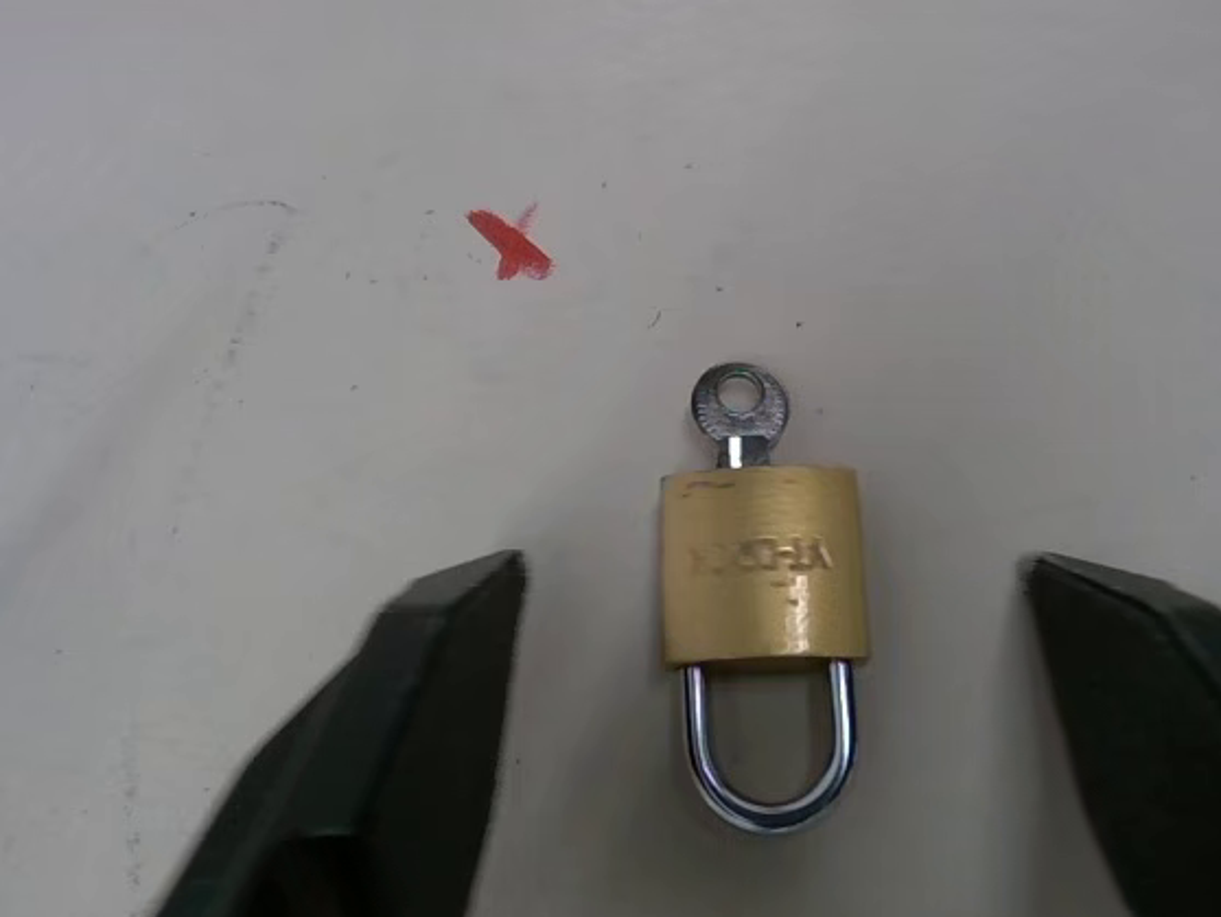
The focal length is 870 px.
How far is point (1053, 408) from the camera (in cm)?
11.0
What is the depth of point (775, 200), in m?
0.124
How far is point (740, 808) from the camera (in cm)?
9.4
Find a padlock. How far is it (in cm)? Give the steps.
Location: (760, 537)
Edges: (755, 367), (773, 833)
Apparent size = √((773 - 755)² + (833 - 367)²) = 466 px
Physical size ≈ 5.7 cm
Depth = focal length · physical size / apparent size = 870 · 5.7 / 466 = 10.6 cm
